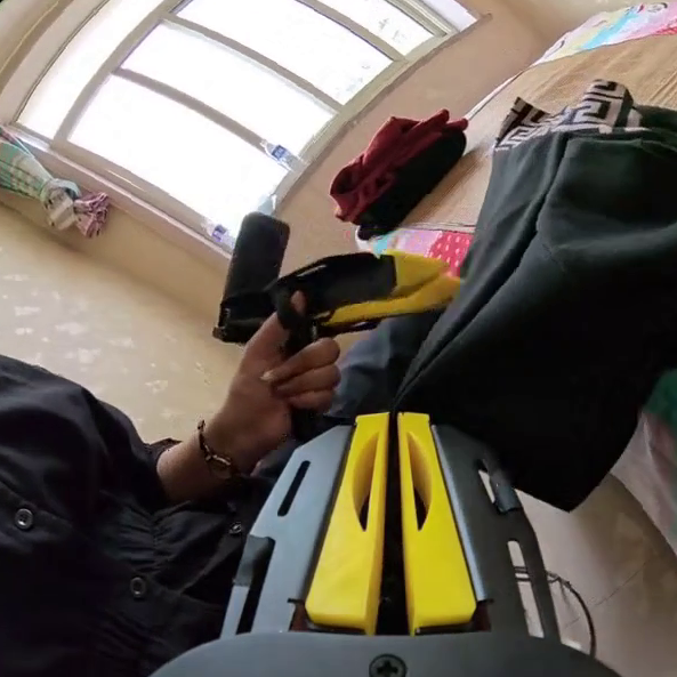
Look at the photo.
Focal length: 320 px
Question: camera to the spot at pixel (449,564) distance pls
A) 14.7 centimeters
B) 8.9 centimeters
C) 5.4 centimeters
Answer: C

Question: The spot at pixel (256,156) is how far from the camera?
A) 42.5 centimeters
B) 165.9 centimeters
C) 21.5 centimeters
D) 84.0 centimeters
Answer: B

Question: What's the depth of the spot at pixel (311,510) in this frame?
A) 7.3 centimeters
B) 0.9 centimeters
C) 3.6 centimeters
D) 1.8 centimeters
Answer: A

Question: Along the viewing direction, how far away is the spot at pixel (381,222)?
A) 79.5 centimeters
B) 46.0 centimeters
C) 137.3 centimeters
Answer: A

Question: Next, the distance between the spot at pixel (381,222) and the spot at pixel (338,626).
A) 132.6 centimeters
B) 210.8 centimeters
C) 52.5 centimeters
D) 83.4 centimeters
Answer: D

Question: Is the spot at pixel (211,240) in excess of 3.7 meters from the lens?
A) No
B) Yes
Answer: A

